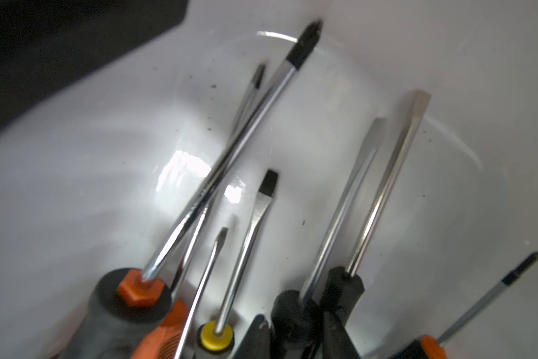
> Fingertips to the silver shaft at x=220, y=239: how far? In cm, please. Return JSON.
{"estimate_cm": 5.7}
